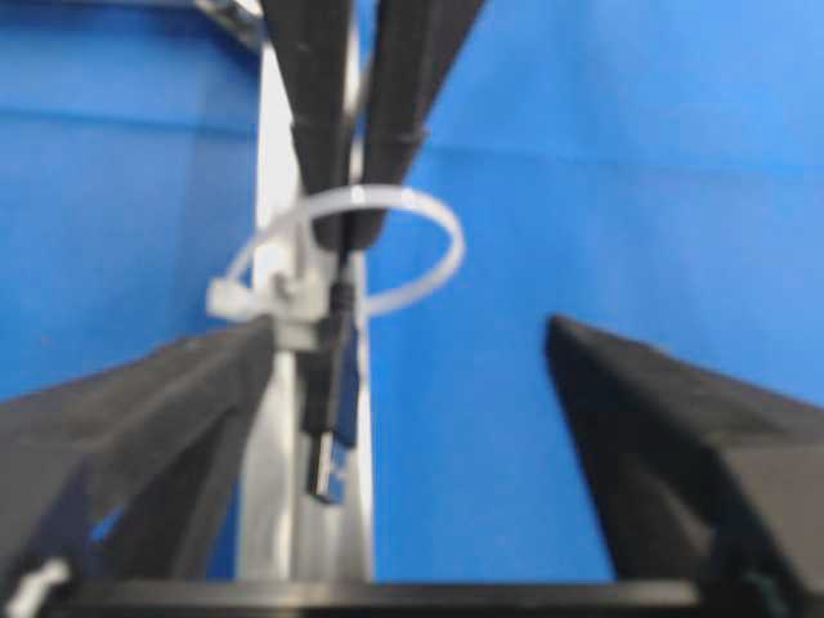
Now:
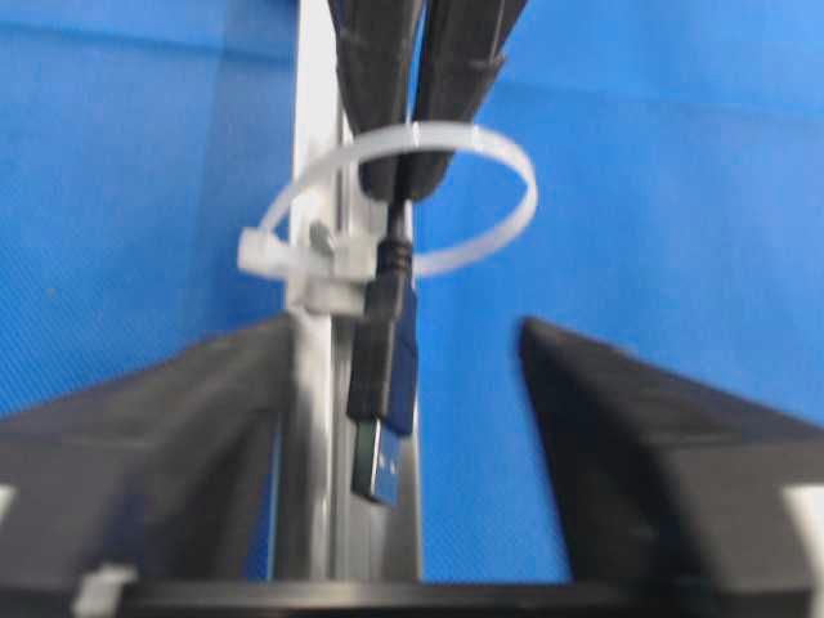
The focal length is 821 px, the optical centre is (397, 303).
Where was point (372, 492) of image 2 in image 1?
[322, 493]
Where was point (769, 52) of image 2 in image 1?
[684, 116]
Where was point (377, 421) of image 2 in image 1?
[327, 434]
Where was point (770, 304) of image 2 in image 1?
[687, 336]
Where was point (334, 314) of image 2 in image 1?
[295, 351]
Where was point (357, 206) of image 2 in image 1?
[313, 256]
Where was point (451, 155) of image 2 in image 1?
[385, 213]
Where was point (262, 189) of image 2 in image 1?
[231, 247]
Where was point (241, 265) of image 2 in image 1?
[210, 308]
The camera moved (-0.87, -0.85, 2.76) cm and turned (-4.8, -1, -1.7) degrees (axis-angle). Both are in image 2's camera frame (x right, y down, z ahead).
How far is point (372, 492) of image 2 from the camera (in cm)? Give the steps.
In image 1: (322, 493)
Lens distortion: small
Without the rotation = (322, 493) rotated by (4.8, 1, 1.7) degrees = (333, 419)
Shift in y = 419 - 492 = -73 px
Pixels from centre = 419 - 303 = 116 px
Depth = (focal length * move down - pixels from centre * move ahead) / shift = (821 * (-0.85) - 116 * 2.76) / (-73) = (-697.85 - 320.16) / (-73) = -1018.01 / (-73) = 13.9 cm
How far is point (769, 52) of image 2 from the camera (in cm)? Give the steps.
In image 1: (684, 116)
Lens distortion: small
Without the rotation = (684, 116) rotated by (4.8, 1, 1.7) degrees = (714, 50)
Shift in x = 714 - 769 = -55 px
Pixels from centre = 714 - 397 = 317 px
Depth = (focal length * move right - pixels from centre * move ahead) / shift = (821 * (-0.87) - 317 * 2.76) / (-55) = (-714.27 - 874.92) / (-55) = -1589.19 / (-55) = 28.9 cm
